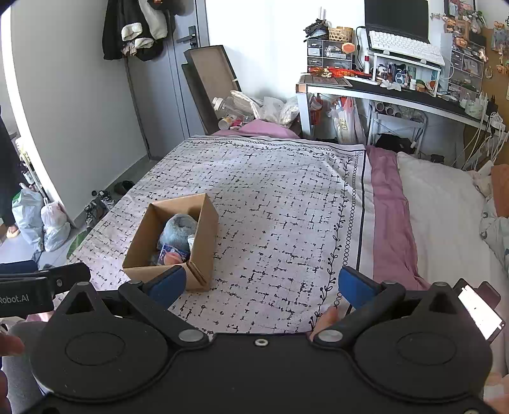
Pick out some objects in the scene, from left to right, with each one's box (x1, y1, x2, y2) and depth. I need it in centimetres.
- black shoe: [114, 181, 134, 196]; 148.3 cm
- cardboard box: [122, 193, 218, 291]; 38.7 cm
- gray plush toy: [157, 214, 198, 254]; 45.7 cm
- clear plastic bottle: [212, 96, 254, 130]; 110.7 cm
- white plastic bag: [260, 96, 284, 124]; 106.9 cm
- white plastic bag: [278, 96, 299, 126]; 101.6 cm
- white plastic bag: [327, 98, 366, 145]; 108.0 cm
- wicker basket: [328, 27, 353, 43]; 84.8 cm
- white keyboard: [369, 31, 445, 66]; 72.3 cm

